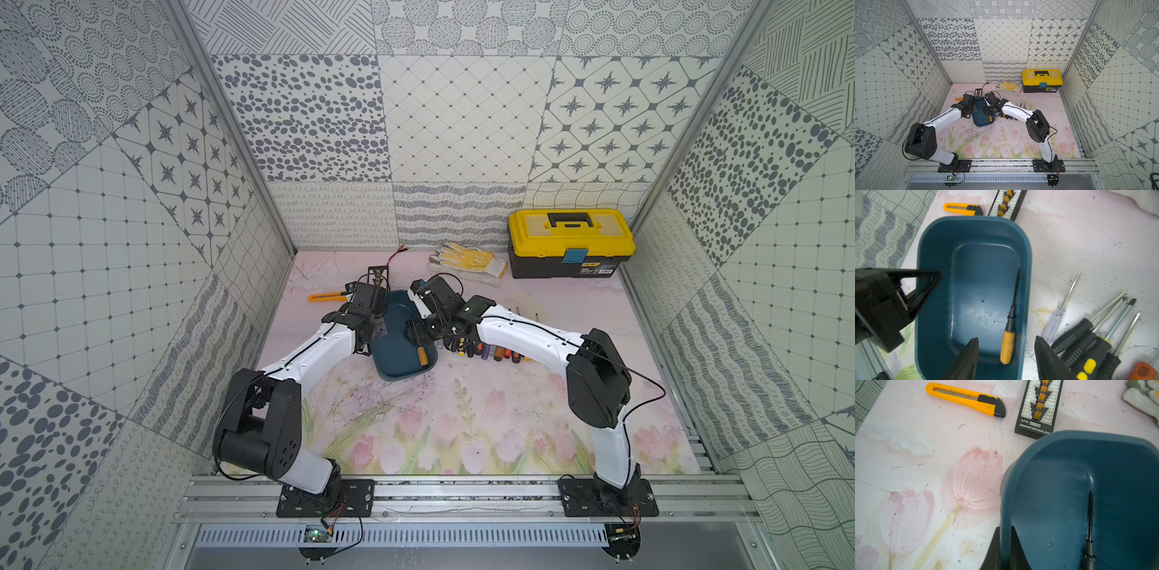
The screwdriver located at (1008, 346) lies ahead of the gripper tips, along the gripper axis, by 4.9 centimetres.
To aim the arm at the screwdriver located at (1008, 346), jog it 0.3 centimetres right and 7.3 centimetres down.
